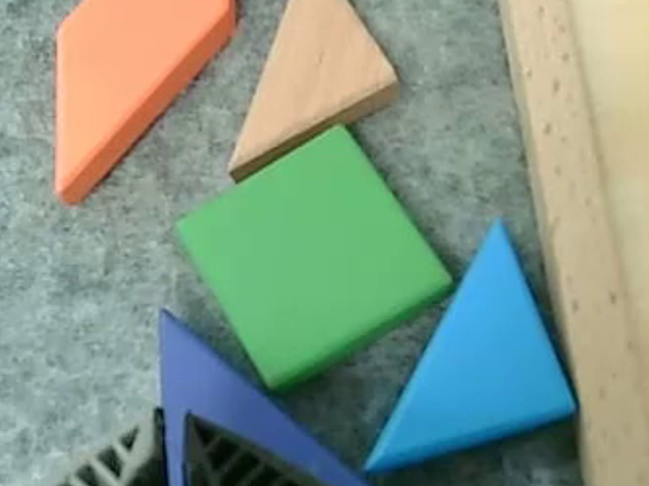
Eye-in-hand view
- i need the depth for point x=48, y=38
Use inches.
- Roughly 7.0 inches.
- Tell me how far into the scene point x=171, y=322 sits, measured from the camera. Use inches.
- Roughly 5.8 inches.
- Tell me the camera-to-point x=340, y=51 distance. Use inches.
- Roughly 6.5 inches.
